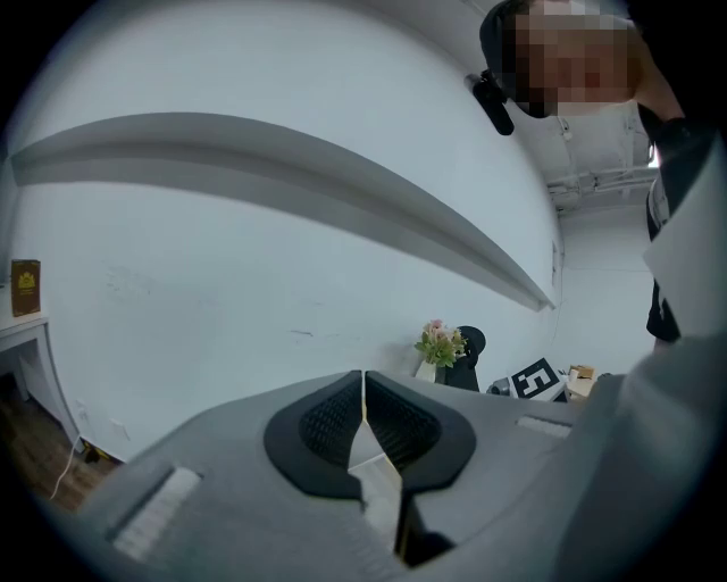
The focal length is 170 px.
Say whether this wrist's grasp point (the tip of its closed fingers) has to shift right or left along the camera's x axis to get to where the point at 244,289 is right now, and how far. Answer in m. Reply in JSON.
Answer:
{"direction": "left", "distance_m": 0.379}

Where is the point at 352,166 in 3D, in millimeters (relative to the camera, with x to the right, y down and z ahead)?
(-40, -378, 460)

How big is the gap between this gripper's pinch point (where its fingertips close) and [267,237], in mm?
533

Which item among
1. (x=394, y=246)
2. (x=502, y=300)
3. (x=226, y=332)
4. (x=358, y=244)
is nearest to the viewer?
(x=226, y=332)

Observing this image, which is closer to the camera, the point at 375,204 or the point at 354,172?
the point at 354,172

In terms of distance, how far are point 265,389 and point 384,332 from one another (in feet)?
1.626

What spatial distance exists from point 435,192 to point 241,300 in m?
0.735

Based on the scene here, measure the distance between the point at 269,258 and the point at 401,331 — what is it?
0.583 m

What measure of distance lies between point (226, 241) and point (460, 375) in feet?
3.383

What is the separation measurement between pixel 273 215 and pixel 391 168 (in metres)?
0.394

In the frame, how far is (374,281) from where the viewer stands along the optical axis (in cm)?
65.1

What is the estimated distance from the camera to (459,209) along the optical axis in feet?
1.947

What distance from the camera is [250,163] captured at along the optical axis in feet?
1.405

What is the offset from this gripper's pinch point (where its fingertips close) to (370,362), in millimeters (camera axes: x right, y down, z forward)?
(13, 245, 558)

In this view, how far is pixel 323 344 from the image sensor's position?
0.578 meters

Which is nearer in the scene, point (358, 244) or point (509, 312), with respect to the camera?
point (358, 244)

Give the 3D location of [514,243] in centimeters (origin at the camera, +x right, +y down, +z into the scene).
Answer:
(94.1, -28.9, 86.9)

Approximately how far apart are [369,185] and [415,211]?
0.762ft

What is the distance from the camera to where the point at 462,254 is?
885 millimetres

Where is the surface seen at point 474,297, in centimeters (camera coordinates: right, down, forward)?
(67.4, 5.0, 96.1)

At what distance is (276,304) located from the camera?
19.90 inches

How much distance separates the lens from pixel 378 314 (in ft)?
2.195

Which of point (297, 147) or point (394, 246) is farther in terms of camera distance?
point (394, 246)

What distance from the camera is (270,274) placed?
494 mm

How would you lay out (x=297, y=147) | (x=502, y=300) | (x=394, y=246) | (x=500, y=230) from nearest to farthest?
(x=297, y=147) → (x=394, y=246) → (x=500, y=230) → (x=502, y=300)

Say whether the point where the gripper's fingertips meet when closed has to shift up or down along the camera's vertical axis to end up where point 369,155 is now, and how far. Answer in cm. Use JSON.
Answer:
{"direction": "up", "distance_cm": 43.7}

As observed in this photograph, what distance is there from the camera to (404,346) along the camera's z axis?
0.740 metres
